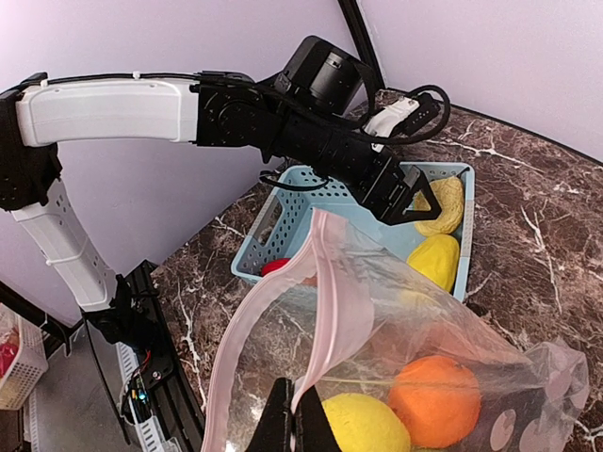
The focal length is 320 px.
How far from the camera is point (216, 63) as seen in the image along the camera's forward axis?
1.864 feet

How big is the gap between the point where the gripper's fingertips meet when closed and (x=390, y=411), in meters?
0.139

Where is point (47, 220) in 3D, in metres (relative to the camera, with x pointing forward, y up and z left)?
(0.289, 0.007, 0.274)

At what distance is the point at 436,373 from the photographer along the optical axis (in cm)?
20.6

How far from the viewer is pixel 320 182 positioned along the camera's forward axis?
52.1cm

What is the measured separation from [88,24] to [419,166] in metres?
0.593

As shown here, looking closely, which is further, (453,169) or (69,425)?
(69,425)

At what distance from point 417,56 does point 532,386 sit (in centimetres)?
65.0

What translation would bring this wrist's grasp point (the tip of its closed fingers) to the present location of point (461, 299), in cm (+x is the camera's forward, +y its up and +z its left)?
(18.0, -1.8, -16.0)

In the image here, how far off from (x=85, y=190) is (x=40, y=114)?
0.376m

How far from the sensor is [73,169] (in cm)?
50.9

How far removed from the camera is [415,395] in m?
0.197

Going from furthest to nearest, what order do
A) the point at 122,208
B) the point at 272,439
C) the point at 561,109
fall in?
the point at 122,208, the point at 561,109, the point at 272,439

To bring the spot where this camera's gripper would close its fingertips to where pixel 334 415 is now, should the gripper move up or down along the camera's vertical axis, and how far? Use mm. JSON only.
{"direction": "down", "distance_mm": 70}

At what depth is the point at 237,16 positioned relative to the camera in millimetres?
540

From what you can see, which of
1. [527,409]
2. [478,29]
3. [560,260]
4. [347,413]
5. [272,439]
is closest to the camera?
[272,439]

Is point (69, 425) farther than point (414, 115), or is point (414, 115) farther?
point (69, 425)

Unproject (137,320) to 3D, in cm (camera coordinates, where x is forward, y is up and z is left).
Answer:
(46.8, -15.2, 25.2)

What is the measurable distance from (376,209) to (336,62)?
15.3cm

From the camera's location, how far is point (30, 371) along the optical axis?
534 millimetres

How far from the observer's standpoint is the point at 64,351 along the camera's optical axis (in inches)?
23.39

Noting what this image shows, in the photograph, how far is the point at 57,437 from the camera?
1.437 ft

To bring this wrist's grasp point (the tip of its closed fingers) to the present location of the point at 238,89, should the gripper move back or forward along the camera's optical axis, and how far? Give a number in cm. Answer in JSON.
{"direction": "forward", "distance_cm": 16.0}

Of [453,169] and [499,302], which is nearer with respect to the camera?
[499,302]

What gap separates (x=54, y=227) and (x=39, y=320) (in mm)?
467

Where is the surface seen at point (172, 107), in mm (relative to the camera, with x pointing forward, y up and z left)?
(247, 100, 101)

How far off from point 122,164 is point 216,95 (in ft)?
1.344
